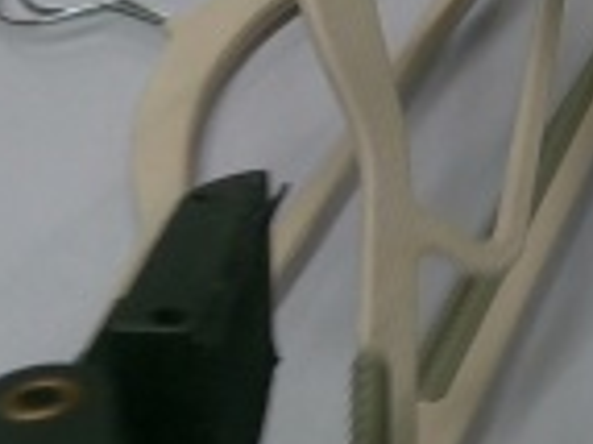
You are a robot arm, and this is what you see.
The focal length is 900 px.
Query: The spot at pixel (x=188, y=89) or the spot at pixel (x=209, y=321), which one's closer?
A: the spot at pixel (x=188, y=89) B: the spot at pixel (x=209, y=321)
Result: B
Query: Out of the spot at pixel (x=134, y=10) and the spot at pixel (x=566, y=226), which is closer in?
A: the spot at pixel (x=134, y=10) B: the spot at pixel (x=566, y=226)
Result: B
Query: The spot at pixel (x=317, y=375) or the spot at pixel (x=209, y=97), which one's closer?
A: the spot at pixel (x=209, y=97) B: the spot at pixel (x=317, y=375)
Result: B
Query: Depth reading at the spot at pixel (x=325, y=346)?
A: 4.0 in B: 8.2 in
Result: B
